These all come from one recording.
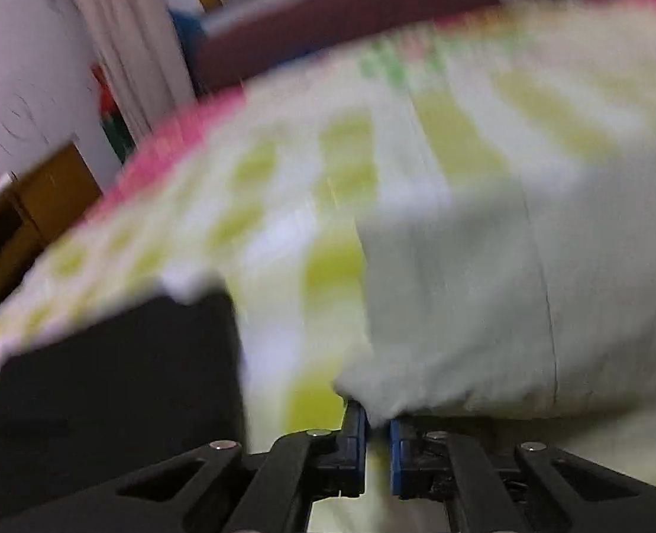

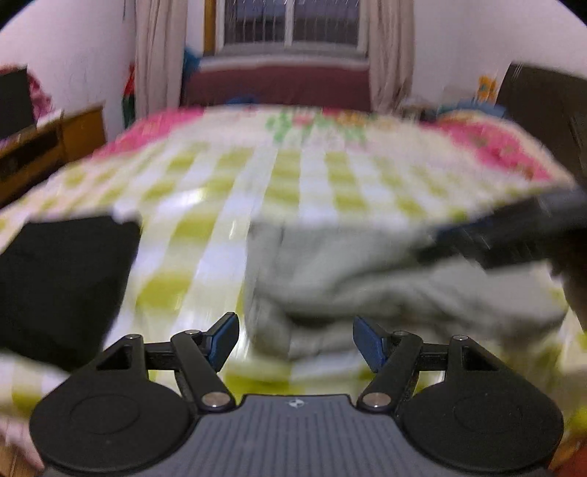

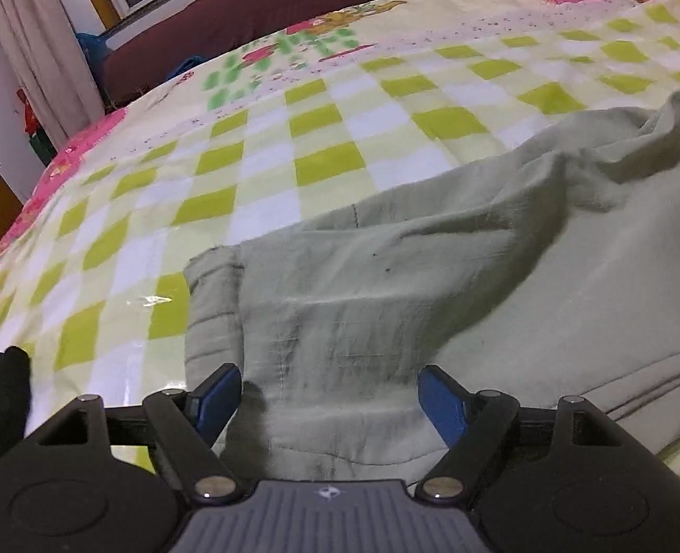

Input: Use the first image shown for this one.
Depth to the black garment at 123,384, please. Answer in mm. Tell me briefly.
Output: Somewhere near 233 mm.
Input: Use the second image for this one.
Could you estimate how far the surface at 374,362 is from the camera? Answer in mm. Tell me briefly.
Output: Roughly 102 mm.
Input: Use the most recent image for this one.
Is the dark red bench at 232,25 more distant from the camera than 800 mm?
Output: Yes
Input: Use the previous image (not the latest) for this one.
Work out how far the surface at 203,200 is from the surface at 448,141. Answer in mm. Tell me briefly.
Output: Roughly 963 mm in a straight line.
